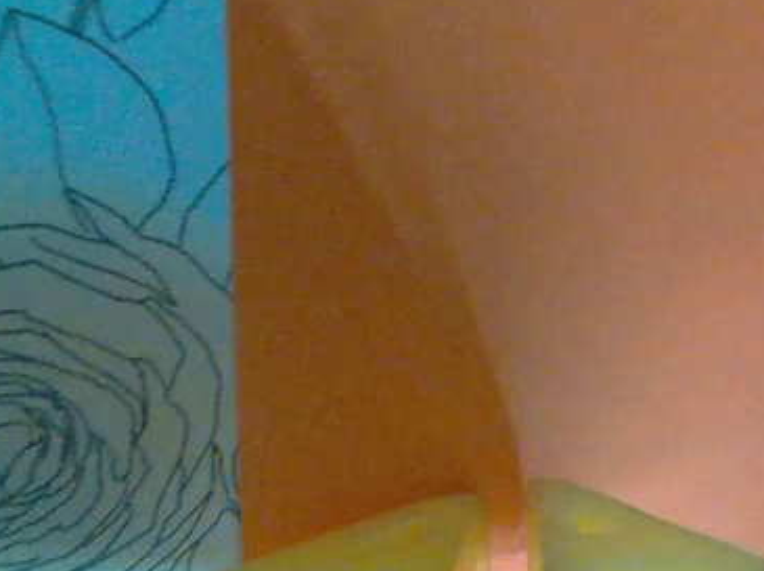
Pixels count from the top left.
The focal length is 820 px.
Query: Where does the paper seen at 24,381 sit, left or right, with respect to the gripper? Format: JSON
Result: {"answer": "left"}
